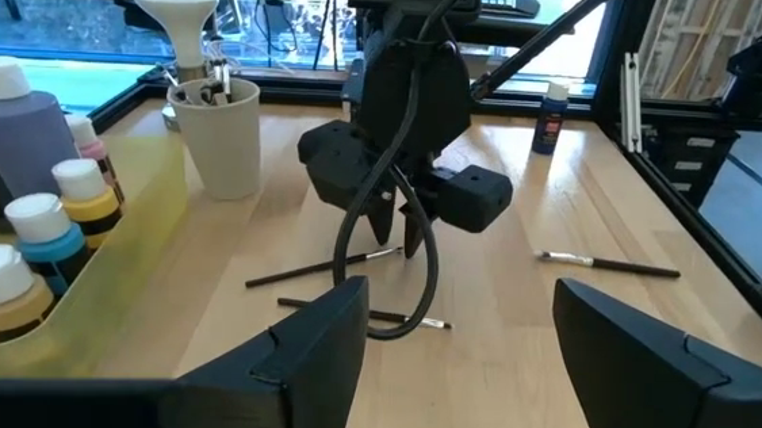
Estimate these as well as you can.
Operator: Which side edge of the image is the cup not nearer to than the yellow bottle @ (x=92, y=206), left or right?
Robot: Left
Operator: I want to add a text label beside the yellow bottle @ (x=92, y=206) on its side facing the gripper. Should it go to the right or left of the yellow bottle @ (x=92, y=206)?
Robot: Right
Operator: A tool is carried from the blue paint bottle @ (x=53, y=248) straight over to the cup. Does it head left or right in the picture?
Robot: Right
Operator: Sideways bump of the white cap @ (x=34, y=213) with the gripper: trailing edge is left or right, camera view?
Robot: Right
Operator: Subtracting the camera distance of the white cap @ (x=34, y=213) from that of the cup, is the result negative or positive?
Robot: Positive
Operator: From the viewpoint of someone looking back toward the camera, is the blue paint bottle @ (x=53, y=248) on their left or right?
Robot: Right
